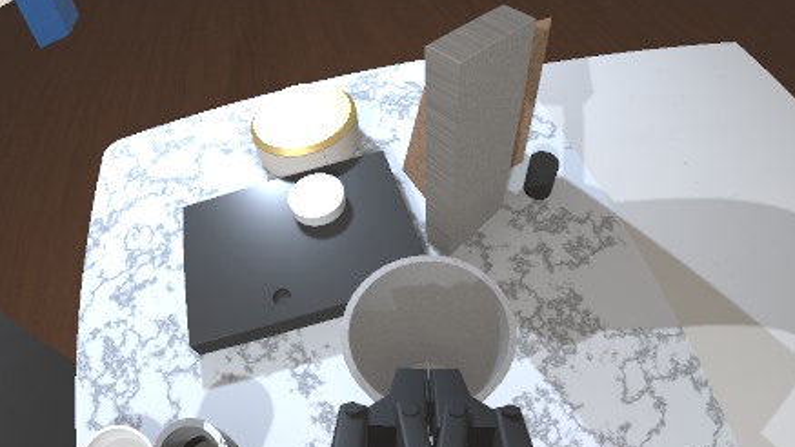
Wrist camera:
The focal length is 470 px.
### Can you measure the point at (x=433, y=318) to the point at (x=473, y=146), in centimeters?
9 centimeters

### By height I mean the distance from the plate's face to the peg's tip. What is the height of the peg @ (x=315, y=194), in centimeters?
1 centimeter

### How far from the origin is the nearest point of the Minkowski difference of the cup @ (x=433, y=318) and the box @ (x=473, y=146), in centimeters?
6 centimeters

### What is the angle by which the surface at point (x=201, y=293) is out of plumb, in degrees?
90 deg

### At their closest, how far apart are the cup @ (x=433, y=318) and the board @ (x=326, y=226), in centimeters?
4 centimeters

